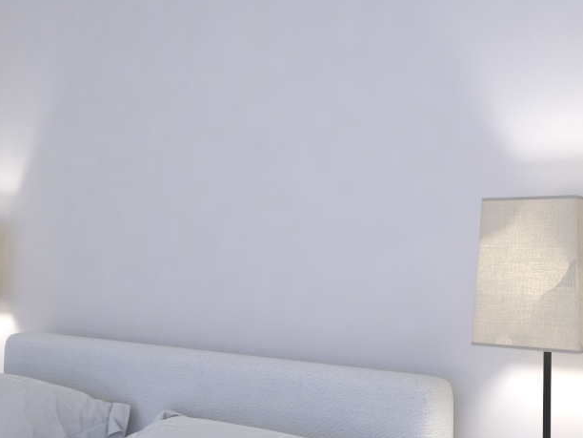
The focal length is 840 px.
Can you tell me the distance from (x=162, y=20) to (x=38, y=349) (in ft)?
3.49

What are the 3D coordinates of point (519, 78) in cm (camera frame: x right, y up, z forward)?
(50, 31, 180)

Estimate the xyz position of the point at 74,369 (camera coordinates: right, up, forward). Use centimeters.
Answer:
(-62, -44, 250)

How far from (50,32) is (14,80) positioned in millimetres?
251

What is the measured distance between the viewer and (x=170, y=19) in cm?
258

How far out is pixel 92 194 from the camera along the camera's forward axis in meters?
2.78

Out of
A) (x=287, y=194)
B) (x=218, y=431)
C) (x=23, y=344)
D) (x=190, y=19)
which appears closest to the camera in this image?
(x=218, y=431)

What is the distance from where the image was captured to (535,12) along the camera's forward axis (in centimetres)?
179

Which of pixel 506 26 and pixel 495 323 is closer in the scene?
pixel 495 323

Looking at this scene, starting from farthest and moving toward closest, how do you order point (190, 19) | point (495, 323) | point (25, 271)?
point (25, 271), point (190, 19), point (495, 323)

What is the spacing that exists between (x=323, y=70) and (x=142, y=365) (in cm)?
92

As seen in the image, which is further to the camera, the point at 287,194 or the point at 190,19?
the point at 190,19

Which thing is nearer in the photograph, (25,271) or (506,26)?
(506,26)

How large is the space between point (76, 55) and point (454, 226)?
1569 mm

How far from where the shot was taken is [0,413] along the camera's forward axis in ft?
7.23

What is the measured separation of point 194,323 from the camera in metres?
2.43

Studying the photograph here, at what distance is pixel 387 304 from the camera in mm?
2002

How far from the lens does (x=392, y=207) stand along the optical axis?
201 cm

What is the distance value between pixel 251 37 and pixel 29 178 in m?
1.11

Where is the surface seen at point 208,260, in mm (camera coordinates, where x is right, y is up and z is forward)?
(-234, -119, 2414)

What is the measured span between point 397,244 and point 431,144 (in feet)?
0.82

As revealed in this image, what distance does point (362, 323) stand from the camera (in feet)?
6.72

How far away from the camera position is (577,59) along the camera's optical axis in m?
1.72
